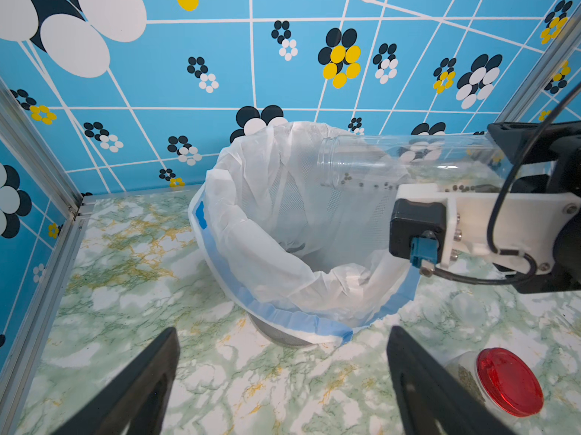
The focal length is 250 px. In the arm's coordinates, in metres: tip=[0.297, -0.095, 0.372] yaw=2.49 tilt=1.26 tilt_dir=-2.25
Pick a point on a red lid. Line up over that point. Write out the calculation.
Red lid: at (510, 383)
Spot straight below the gripper: (256, 431)
Error right in the picture ≈ 0.294 m
Error up in the picture ≈ 0.030 m
Picture right, in the arm's axes = (cos(yaw), sin(yaw)) = (cos(2.49), sin(2.49)) = (-0.795, 0.606)
Picture up, in the arm's axes = (-sin(yaw), cos(yaw)) = (-0.606, -0.795)
Move = error right × picture right + error up × picture up = 0.294 × (-0.795, 0.606) + 0.030 × (-0.606, -0.795) = (-0.252, 0.154) m
Goal = tip + move = (0.297, -0.095) + (-0.252, 0.154) = (0.045, 0.059) m
Distance to move = √((-0.252)² + 0.154²) = 0.295 m
Lined up before the move (within 0.02 m)? 0.295 ≥ 0.02, so no
